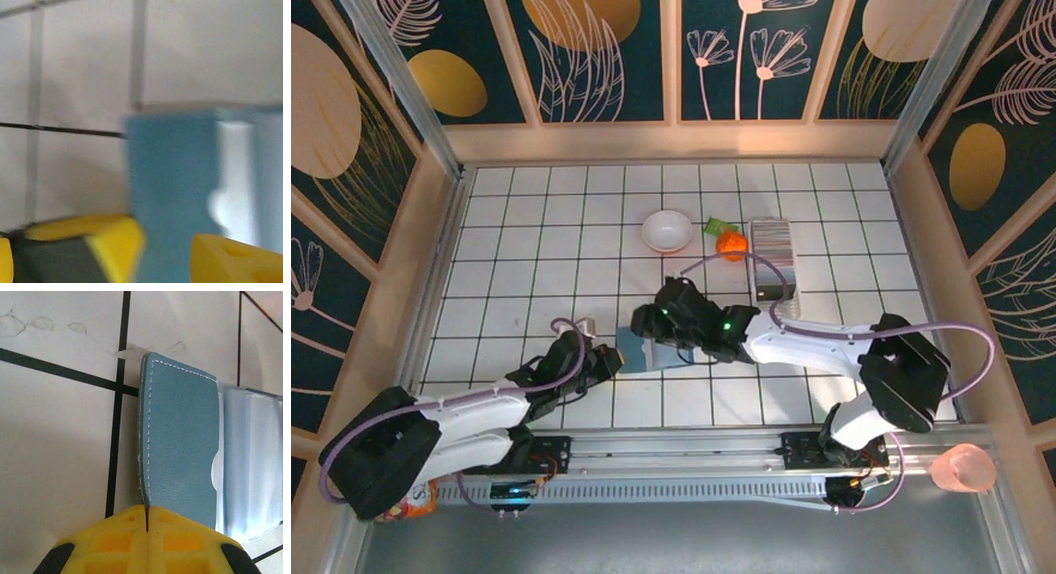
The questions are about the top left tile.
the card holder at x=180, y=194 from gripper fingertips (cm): 11.4
